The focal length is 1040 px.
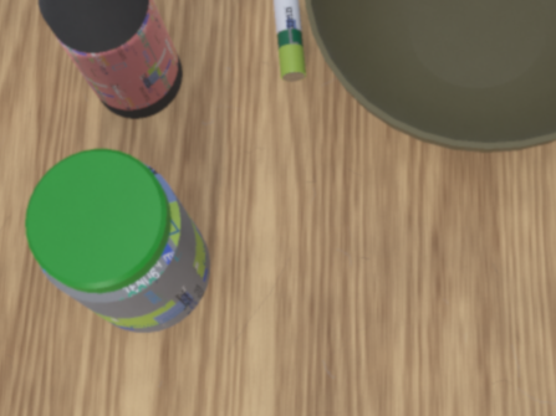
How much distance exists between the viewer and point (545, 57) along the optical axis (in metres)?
0.57

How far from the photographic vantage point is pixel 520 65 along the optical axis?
1.881 ft

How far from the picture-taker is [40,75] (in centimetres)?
60.5

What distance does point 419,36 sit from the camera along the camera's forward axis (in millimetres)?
584

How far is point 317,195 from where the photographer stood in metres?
0.57

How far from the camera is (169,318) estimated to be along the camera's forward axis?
1.749 feet

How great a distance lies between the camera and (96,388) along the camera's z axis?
551mm
